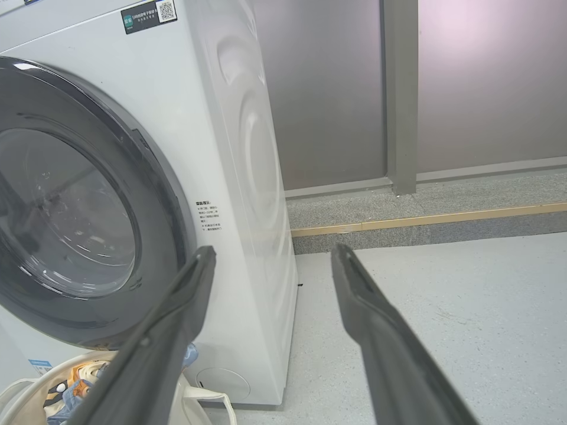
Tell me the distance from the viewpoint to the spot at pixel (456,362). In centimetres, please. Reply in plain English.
The estimated depth of the spot at pixel (456,362) from the camera is 65.4 centimetres.

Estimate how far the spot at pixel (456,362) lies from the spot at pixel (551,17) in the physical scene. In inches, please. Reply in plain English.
From the spot at pixel (551,17) to the spot at pixel (456,362) it is 50.4 inches.

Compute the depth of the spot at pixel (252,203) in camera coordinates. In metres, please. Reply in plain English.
Relative to the camera, the spot at pixel (252,203) sits at a depth of 0.525 metres.

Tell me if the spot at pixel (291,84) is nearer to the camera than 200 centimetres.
Yep.

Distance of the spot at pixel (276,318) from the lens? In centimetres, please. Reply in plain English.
From the lens, the spot at pixel (276,318) is about 61.8 centimetres away.

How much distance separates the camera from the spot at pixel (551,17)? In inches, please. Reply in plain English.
Measured from the camera, the spot at pixel (551,17) is 41.0 inches away.

